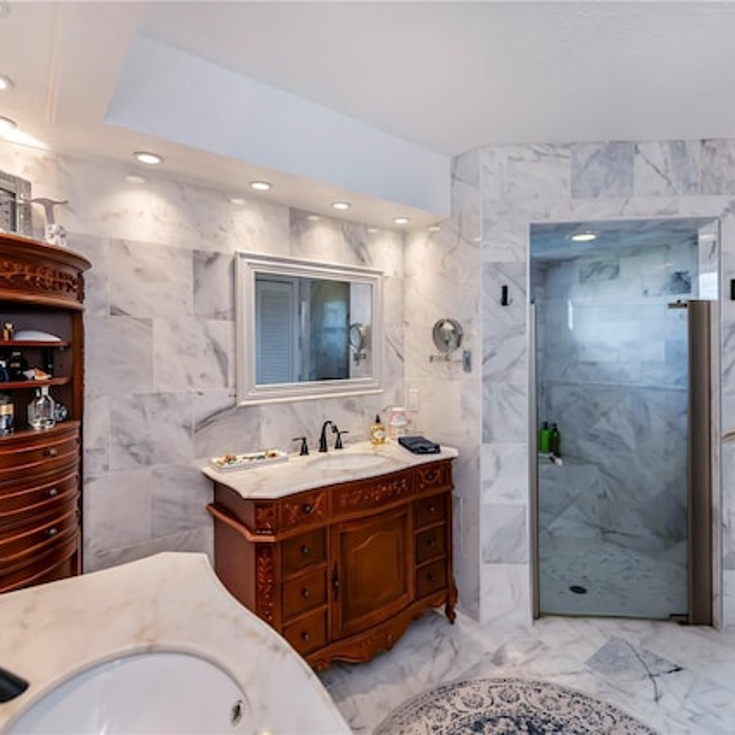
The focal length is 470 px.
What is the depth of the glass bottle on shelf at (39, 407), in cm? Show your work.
Opposite edges: (41, 385), (43, 430)
Real span ~ 16.3 cm
Span in the image = sqrt((43 - 41)**2 + (430 - 385)**2) = 45 px
Distance from the camera = focal length * real span / span in the image = 470 * 16.3 / 45 = 170.2 cm
